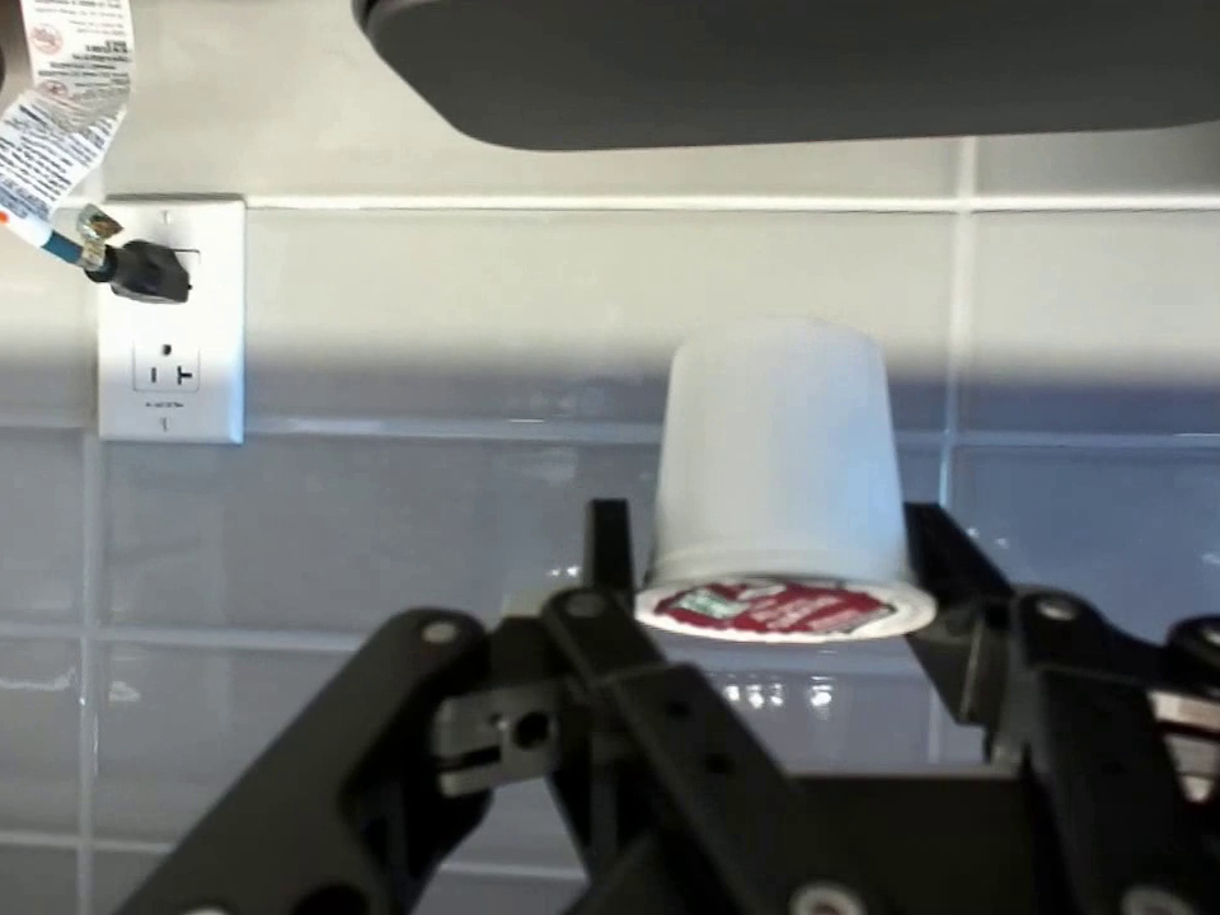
1. I'm curious how wide the white coffee pod is. In centimeters, please. Leave out the unit.
4.1
2. What's the depth of the wall outlet in this frame? In centimeters, please. Leave out the unit.
44.1
3. Please report the distance between the lens and the white coffee pod. In centimeters, please. Leave out the unit.
15.4
